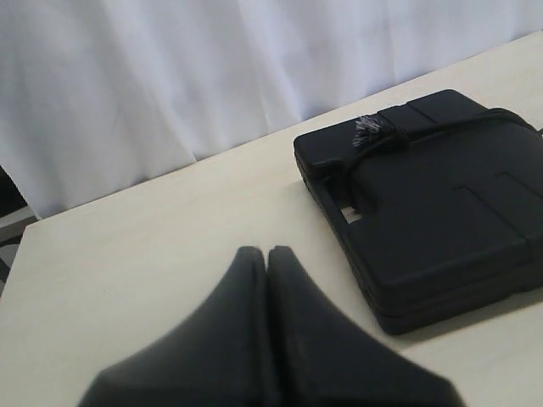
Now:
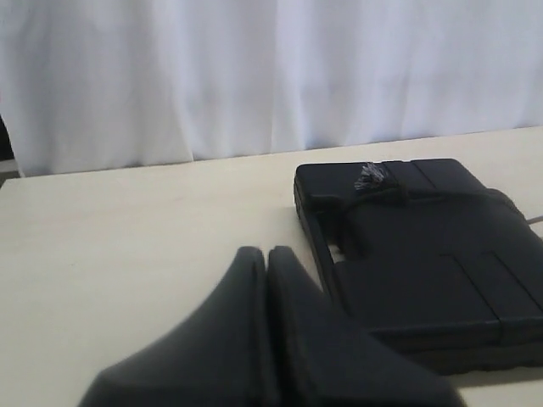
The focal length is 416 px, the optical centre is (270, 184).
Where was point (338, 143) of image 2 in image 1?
[334, 105]
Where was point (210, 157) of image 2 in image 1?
[211, 153]
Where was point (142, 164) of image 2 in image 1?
[148, 177]
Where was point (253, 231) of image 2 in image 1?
[267, 214]
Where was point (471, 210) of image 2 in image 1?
[476, 136]
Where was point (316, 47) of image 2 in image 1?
[285, 15]
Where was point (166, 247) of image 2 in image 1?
[187, 250]
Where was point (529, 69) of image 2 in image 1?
out of view
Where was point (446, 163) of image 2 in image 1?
[443, 95]
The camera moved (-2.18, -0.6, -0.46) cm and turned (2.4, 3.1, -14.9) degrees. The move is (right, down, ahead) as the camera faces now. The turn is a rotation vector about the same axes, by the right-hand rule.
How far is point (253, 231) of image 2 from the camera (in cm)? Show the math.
Same point in image 1: (267, 214)
Lens distortion: small
Corrected for the turn = (267, 214) rotated by (-2.4, -3.1, 14.9) degrees = (235, 227)
Parallax in x = 235 - 253 = -18 px
Pixels from centre = 235 - 270 = -35 px
Depth = (focal length × move right - pixels from centre × move ahead) / parallax = (416 × (-2.18) - (-35) × (-0.46)) / (-18) = (-906.88 - 16.1) / (-18) = -922.98 / (-18) = 51.3 cm
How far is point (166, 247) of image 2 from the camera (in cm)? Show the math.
Same point in image 1: (187, 250)
Lens distortion: small
Corrected for the turn = (187, 250) rotated by (-2.4, -3.1, 14.9) degrees = (146, 242)
Parallax in x = 146 - 166 = -20 px
Pixels from centre = 146 - 270 = -124 px
Depth = (focal length × move right - pixels from centre × move ahead) / parallax = (416 × (-2.18) - (-124) × (-0.46)) / (-20) = (-906.88 - 57.04) / (-20) = -963.92 / (-20) = 48.2 cm
